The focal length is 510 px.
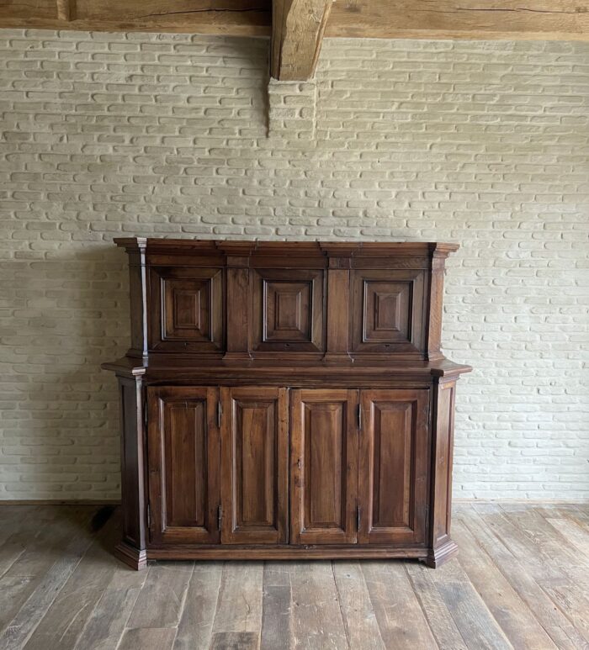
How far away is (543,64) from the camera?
3.52 m

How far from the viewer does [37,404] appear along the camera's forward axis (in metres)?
3.63

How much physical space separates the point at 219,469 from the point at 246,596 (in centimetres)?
67

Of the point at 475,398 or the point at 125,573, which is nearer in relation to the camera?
the point at 125,573

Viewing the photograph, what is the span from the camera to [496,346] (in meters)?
3.68

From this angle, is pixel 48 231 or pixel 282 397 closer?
pixel 282 397

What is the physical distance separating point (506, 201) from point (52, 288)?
3.21m

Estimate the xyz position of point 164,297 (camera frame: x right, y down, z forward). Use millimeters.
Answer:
(-764, -163, 3020)

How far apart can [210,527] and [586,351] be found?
287cm

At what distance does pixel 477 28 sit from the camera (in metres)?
3.33

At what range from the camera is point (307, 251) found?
2949 millimetres

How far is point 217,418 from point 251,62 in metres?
2.35

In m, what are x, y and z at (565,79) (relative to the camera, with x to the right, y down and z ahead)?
(1.86, -1.69, 3.53)

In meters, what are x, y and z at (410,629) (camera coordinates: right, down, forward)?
(0.55, 1.44, 2.43)

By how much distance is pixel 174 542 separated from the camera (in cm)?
297

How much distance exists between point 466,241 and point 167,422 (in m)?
2.34

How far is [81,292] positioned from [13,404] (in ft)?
3.08

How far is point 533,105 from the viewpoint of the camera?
3545 millimetres

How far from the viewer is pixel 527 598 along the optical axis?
8.82 ft

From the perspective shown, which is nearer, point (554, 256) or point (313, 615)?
point (313, 615)

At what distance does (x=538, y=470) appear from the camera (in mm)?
3773
